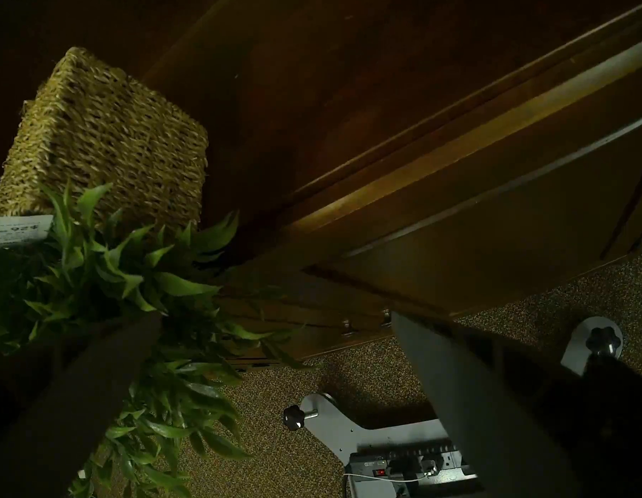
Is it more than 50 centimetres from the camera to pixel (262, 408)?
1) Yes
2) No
1)
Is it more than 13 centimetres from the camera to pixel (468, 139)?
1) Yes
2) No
1)
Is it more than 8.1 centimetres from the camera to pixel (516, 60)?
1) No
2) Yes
2)
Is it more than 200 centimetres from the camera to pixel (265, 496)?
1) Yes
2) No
2)
